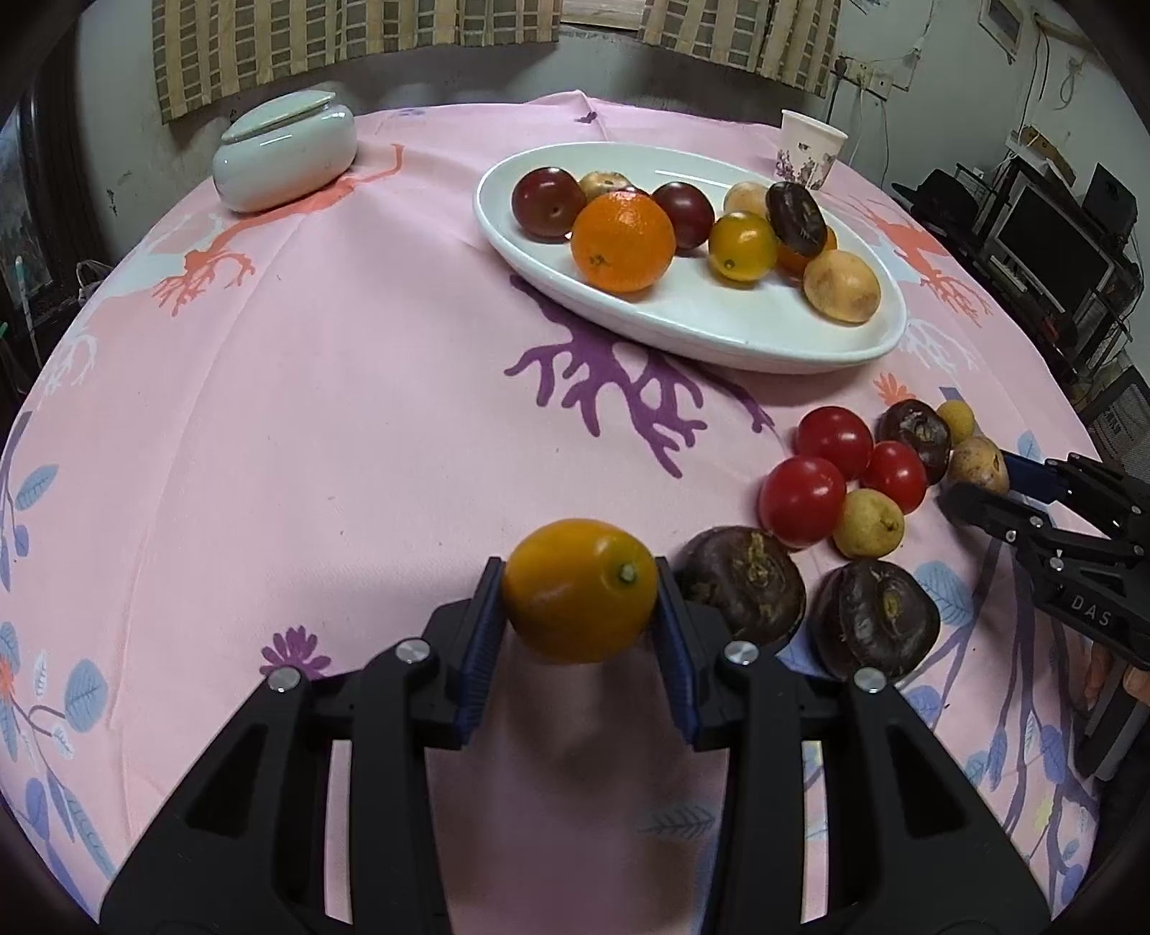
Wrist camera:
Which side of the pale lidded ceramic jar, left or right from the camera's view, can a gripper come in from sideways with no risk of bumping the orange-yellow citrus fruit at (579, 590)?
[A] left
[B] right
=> A
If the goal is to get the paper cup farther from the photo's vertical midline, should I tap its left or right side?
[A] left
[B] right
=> A
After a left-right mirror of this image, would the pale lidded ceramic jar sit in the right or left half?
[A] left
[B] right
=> B
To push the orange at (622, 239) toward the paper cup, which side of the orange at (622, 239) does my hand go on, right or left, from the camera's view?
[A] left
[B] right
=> A
